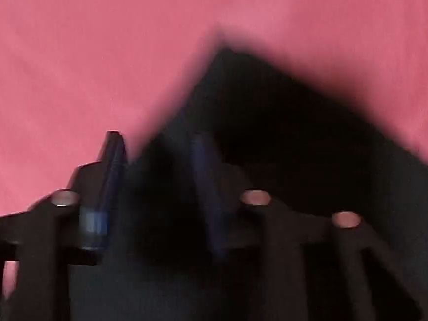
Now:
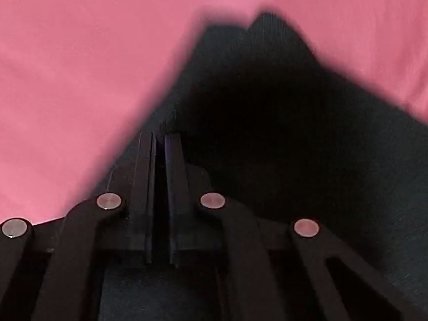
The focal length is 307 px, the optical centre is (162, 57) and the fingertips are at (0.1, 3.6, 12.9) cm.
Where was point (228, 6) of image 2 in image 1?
[242, 25]
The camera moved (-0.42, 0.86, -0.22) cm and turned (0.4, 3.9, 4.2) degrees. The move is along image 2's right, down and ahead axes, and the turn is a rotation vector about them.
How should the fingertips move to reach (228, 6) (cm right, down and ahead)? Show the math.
Same point in image 1: (242, 25)
Lens distortion: small
With the camera's turn undone = (242, 25) rotated by (-0.4, -3.9, -4.2) degrees = (218, 23)
Parallax in y = 23 - 6 = 17 px
Pixels from centre = 23 - 57 = -34 px
Depth = (focal length * move down - pixels from centre * move ahead) / parallax = (307 * 0.86 - (-34) * (-0.22)) / 17 = (264.02 - 7.48) / 17 = 256.54 / 17 = 15.1 cm
Right of the camera = (x - centre x) * depth / focal length = (228 - 162) * 15.1 / 307 = 3.2 cm
Down from the camera = (y - centre y) * depth / focal length = (6 - 57) * 15.1 / 307 = -2.5 cm
Offset = (right, down, depth) - fingertips = (3.2, -2.5, 15.1) - (0.1, 3.6, 12.9) = (3.1, -6.1, 2.2) cm
Between the fingers? no
